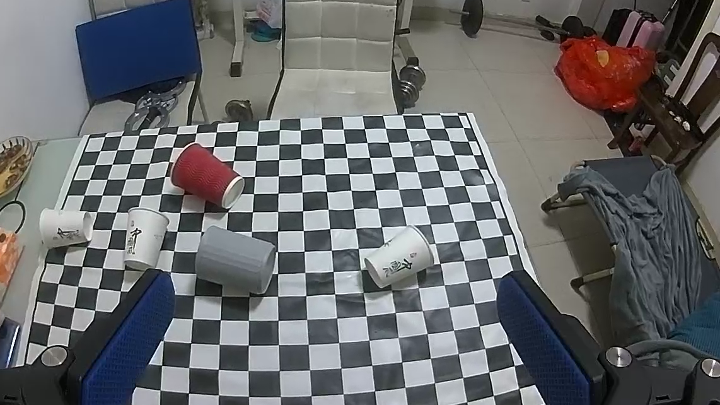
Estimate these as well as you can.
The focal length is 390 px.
Q1. Is the breadth of the grey cup at 236,261 smaller than 8 cm?
A1. No.

Q2. what is distance of the grey cup at 236,261 to the camera
Give it in centimeters.
A2. 50.6 cm.

Q3. How far does the red ribbed cup at 206,175 lie from the point of view of this shot? Give it in centimeters.
A3. 60.4 cm.

